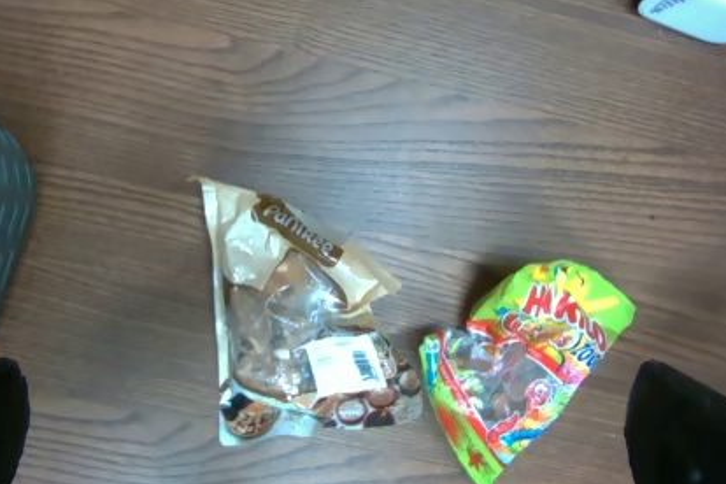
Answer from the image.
The left/right gap between the gripper fingers and the packet located at [505, 367] measures 131 millimetres right.
